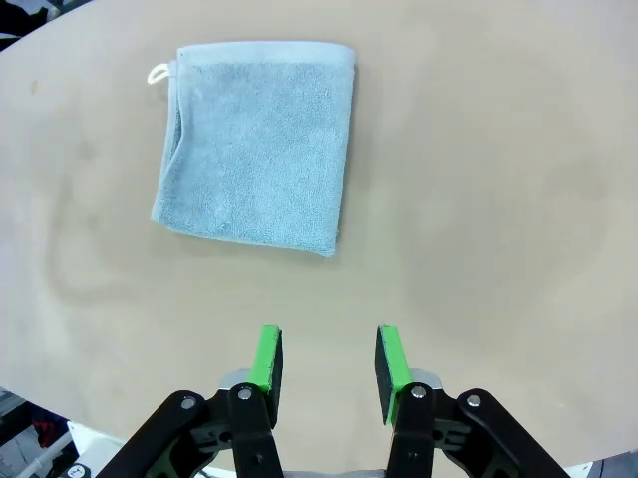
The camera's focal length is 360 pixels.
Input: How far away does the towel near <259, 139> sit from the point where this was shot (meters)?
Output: 0.318 meters
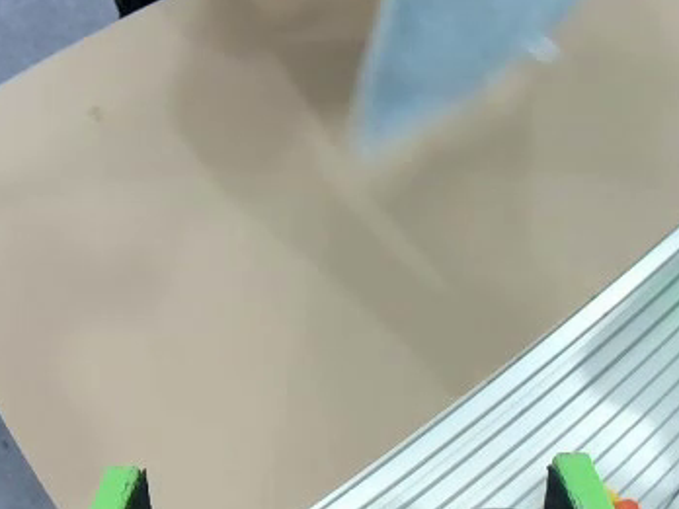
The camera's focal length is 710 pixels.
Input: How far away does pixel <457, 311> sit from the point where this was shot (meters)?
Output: 0.778 meters
